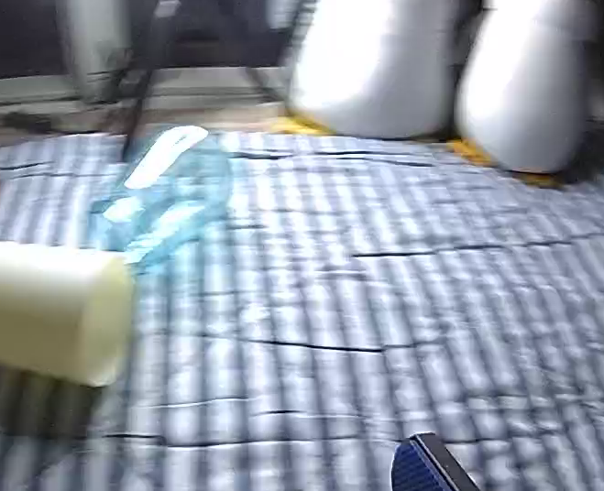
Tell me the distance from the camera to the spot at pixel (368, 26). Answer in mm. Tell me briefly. Close to 485 mm.
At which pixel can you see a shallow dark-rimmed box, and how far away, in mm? I can't see the shallow dark-rimmed box here.
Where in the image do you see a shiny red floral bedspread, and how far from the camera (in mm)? This image doesn't seem to have a shiny red floral bedspread in it.
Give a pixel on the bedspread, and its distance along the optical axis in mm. (436, 300), 371 mm
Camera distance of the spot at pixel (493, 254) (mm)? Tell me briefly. Close to 412 mm.
